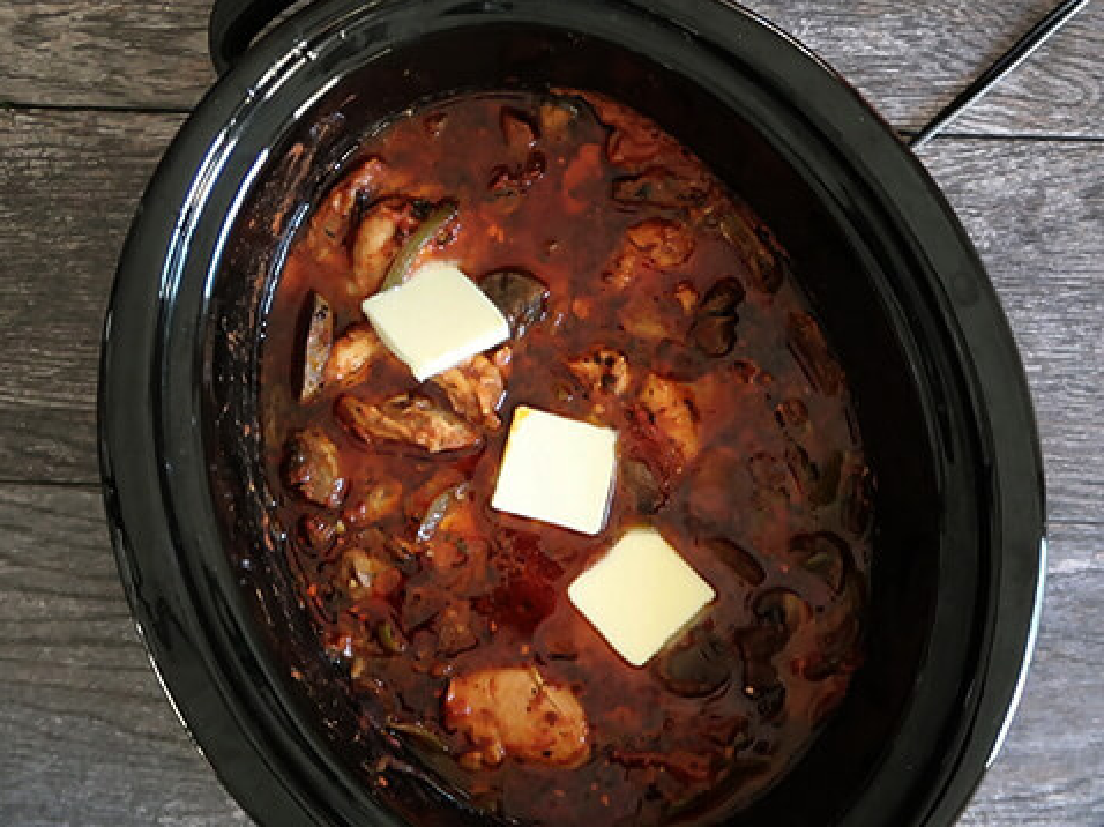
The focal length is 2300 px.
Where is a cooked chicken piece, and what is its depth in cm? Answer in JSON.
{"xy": [516, 717], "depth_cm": 71.4}
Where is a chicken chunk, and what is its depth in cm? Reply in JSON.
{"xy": [407, 423], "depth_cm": 72.0}
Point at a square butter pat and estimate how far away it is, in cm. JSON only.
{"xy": [640, 594], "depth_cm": 70.8}
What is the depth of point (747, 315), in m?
0.726
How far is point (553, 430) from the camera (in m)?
0.718
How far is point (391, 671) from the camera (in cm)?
72.1
